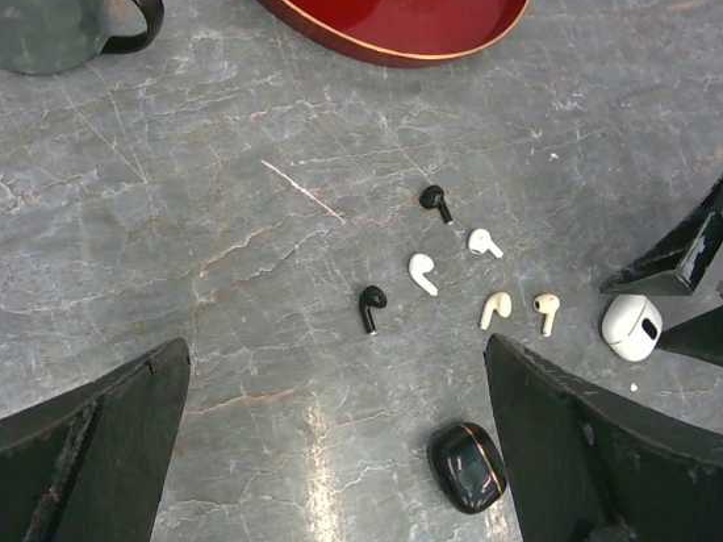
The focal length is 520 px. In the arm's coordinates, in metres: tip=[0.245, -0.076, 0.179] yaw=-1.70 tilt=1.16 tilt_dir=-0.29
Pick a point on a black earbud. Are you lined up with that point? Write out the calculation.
Black earbud: pixel (433, 195)
Where the gripper would land if lowered vertically: (241, 383)
Gap right in the picture ~ 0.129 m
Gap up in the picture ~ 0.136 m
Picture right, in the arm's axes = (cos(yaw), sin(yaw)) = (cos(-1.70), sin(-1.70)) = (-0.129, -0.992)
Picture up, in the arm's axes = (-sin(yaw), cos(yaw)) = (0.992, -0.129)
Move = gap right * picture right + gap up * picture up = 0.129 * (-0.129, -0.992) + 0.136 * (0.992, -0.129) = (0.118, -0.146) m
New position = tip + move = (0.245, -0.076) + (0.118, -0.146) = (0.363, -0.222) m
Distance to move = sqrt(0.118**2 + (-0.146)**2) = 0.188 m
Lined up (within 0.02 m)? 0.188 >= 0.02, so no
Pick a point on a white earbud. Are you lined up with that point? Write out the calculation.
White earbud: pixel (421, 263)
Where the gripper would land if lowered vertically: (241, 383)
Gap right in the picture ~ 0.118 m
Gap up in the picture ~ 0.084 m
Picture right, in the arm's axes = (cos(yaw), sin(yaw)) = (cos(-1.70), sin(-1.70)) = (-0.129, -0.992)
Picture up, in the arm's axes = (-sin(yaw), cos(yaw)) = (0.992, -0.129)
Move = gap right * picture right + gap up * picture up = 0.118 * (-0.129, -0.992) + 0.084 * (0.992, -0.129) = (0.068, -0.128) m
New position = tip + move = (0.245, -0.076) + (0.068, -0.128) = (0.313, -0.204) m
Distance to move = sqrt(0.068**2 + (-0.128)**2) = 0.145 m
Lined up (within 0.02 m)? 0.145 >= 0.02, so no
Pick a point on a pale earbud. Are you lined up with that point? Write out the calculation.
Pale earbud: pixel (547, 303)
Where the gripper would land if lowered vertically: (241, 383)
Gap right in the picture ~ 0.228 m
Gap up in the picture ~ 0.065 m
Picture right, in the arm's axes = (cos(yaw), sin(yaw)) = (cos(-1.70), sin(-1.70)) = (-0.129, -0.992)
Picture up, in the arm's axes = (-sin(yaw), cos(yaw)) = (0.992, -0.129)
Move = gap right * picture right + gap up * picture up = 0.228 * (-0.129, -0.992) + 0.065 * (0.992, -0.129) = (0.035, -0.235) m
New position = tip + move = (0.245, -0.076) + (0.035, -0.235) = (0.280, -0.311) m
Distance to move = sqrt(0.035**2 + (-0.235)**2) = 0.238 m
Lined up (within 0.02 m)? 0.238 >= 0.02, so no
